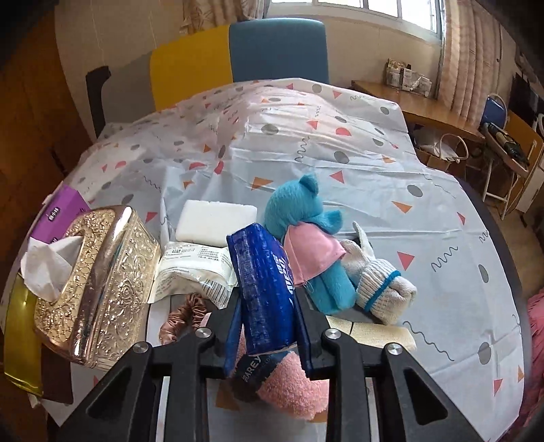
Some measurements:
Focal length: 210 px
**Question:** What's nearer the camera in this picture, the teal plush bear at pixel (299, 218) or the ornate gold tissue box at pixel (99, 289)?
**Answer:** The ornate gold tissue box.

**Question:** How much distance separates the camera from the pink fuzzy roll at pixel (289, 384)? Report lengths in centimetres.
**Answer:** Approximately 12.7 cm.

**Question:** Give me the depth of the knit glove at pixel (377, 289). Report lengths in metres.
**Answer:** Approximately 0.163 m.

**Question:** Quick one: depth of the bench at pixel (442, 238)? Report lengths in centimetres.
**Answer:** Approximately 22.7 cm.

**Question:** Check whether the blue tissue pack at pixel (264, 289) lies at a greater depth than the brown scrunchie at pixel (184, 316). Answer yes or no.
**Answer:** No.

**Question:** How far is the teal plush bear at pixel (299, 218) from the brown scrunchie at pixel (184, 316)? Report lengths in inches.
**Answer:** Approximately 6.2 in.

